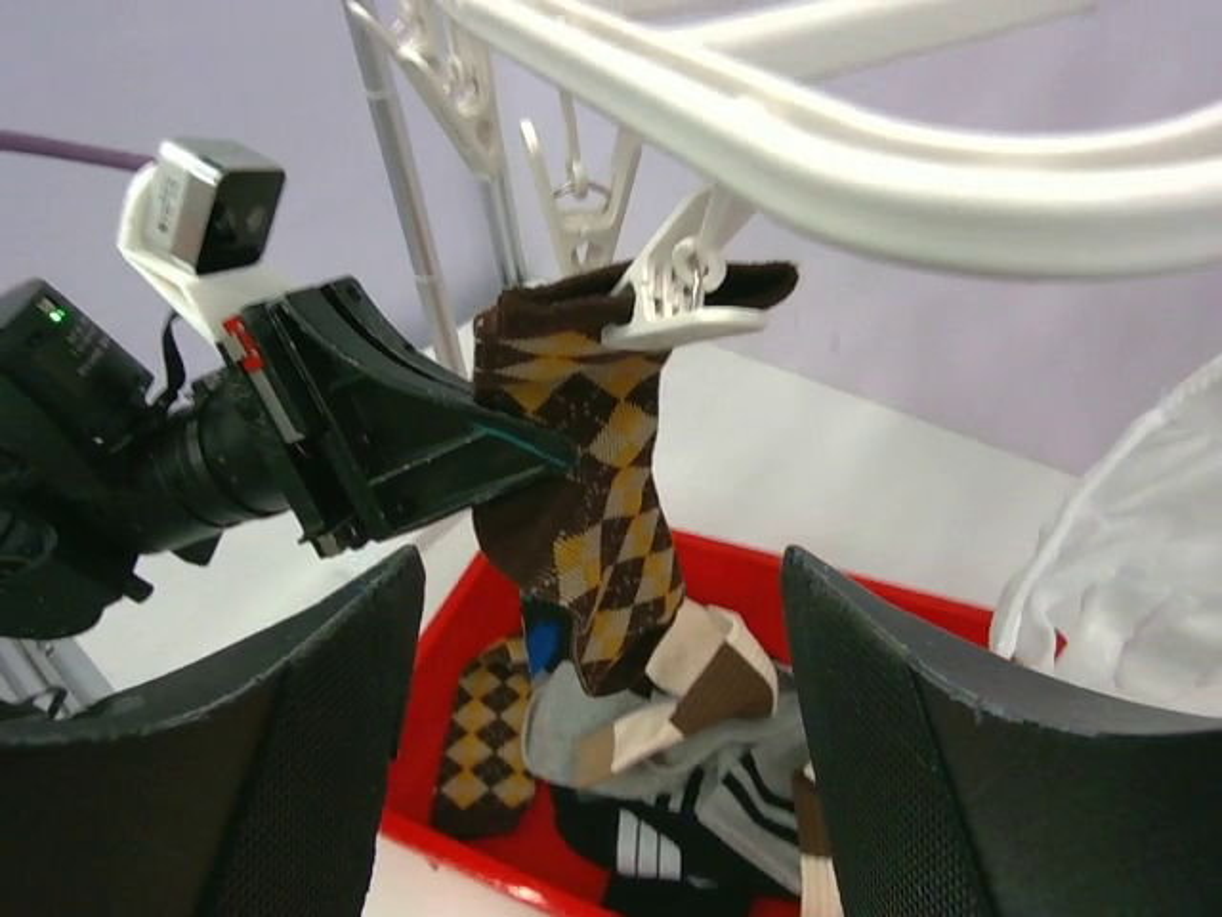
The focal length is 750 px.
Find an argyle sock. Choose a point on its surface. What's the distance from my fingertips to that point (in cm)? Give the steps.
Where the fingertips would meet: at (597, 564), depth ≈ 14.9 cm
Argyle sock: at (485, 788), depth ≈ 53.6 cm
Forward = object depth - fingertip depth = 53.6 - 14.9 = 38.7 cm
Right of the fingertips ≈ -8.6 cm
Down from the fingertips ≈ 21.6 cm
Total distance = sqrt(forward^2 + right^2 + down^2) = sqrt(38.7^2 + (-8.6)^2 + 21.6^2) = 45.1 cm
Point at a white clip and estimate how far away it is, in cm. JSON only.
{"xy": [676, 268], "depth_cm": 21.0}
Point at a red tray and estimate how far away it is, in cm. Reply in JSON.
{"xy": [728, 577], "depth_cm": 60.2}
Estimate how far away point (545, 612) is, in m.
0.609
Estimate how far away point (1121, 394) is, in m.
0.637
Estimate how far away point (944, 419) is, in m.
0.770
